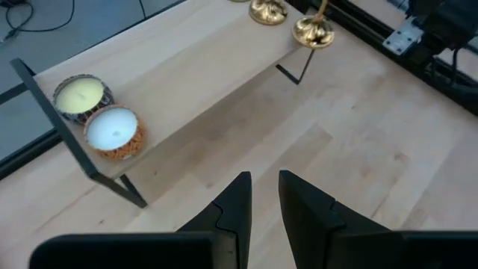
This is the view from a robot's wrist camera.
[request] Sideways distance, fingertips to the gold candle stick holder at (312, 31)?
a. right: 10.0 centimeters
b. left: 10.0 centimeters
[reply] a
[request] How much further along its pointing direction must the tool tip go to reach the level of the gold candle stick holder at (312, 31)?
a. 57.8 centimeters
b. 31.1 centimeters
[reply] b
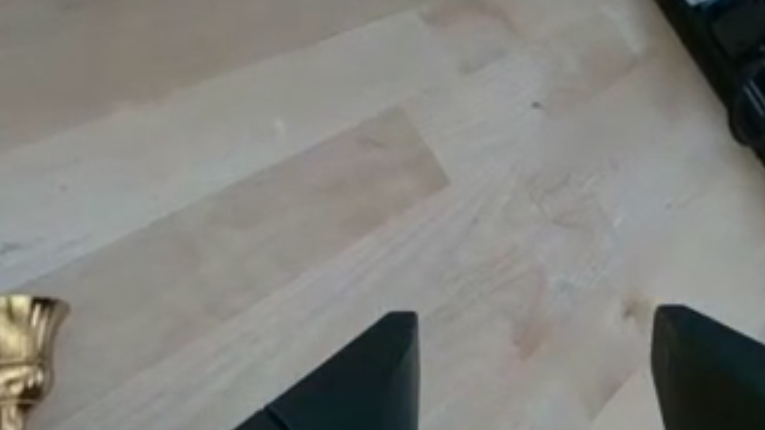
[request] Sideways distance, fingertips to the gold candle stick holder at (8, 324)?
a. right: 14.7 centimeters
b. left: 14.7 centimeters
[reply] b
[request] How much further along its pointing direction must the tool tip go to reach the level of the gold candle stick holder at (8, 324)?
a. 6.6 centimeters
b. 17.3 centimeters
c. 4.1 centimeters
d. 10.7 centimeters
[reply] d
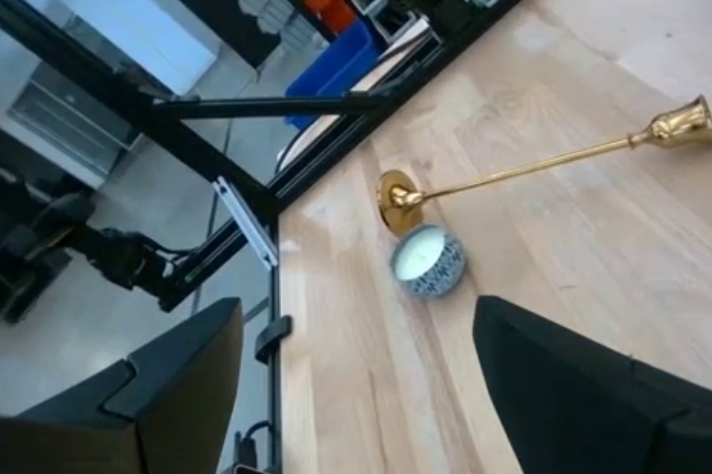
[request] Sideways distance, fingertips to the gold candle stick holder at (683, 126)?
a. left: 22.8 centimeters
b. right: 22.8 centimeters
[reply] b
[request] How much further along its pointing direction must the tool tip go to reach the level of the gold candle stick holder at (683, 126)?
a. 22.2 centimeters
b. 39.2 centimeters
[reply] a
